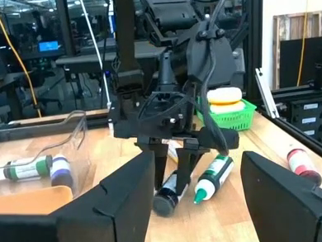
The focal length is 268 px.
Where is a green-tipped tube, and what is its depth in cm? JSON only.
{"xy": [209, 178], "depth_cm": 40.7}
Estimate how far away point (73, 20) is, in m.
1.17
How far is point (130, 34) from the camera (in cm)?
61.9
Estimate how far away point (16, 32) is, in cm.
334.3
